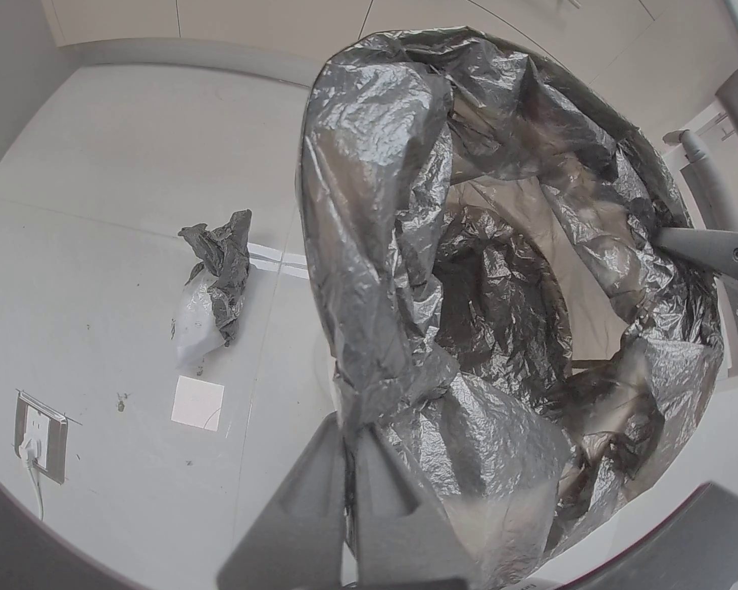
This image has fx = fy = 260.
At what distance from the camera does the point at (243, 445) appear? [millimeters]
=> 311 mm
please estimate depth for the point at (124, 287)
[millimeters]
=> 296 mm
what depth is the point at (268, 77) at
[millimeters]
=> 481 mm
